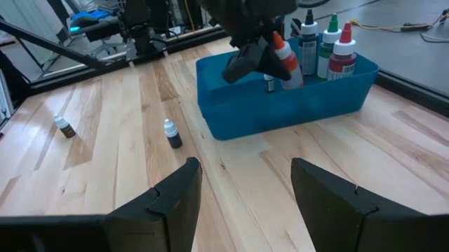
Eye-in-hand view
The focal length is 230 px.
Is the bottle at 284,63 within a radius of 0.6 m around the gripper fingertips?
Yes
